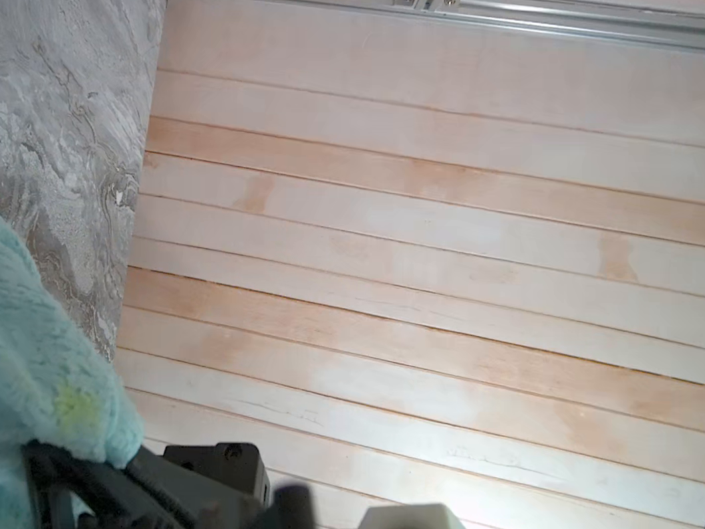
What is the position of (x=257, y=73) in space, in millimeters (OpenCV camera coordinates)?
(-150, -276, 681)

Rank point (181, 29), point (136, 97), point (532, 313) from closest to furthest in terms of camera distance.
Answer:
point (136, 97)
point (181, 29)
point (532, 313)

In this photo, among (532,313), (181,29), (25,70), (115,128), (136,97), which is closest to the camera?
(25,70)

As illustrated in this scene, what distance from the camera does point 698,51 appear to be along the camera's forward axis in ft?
2.480

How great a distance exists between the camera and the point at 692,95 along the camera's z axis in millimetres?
762

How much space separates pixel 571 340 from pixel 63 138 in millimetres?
745

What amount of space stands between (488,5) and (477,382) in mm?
511

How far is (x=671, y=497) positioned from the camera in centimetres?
81.6

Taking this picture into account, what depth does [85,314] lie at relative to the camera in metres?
0.487

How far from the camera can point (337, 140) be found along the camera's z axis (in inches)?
27.84

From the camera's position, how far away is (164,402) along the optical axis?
27.78 inches

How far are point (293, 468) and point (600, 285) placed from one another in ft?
1.744

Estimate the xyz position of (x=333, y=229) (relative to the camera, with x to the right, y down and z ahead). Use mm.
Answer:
(-38, -52, 720)

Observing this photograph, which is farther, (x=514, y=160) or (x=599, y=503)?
(x=599, y=503)

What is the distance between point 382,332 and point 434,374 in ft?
0.329

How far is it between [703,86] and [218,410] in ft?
2.688

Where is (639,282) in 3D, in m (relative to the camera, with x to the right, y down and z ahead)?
(0.393, 0.024, 0.785)

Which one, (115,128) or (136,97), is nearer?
(115,128)

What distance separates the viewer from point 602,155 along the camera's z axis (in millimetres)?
757

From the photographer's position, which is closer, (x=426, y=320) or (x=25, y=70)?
(x=25, y=70)

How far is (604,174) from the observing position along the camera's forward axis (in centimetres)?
76.1

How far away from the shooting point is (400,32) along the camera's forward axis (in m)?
0.702

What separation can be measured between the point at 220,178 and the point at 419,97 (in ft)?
1.048
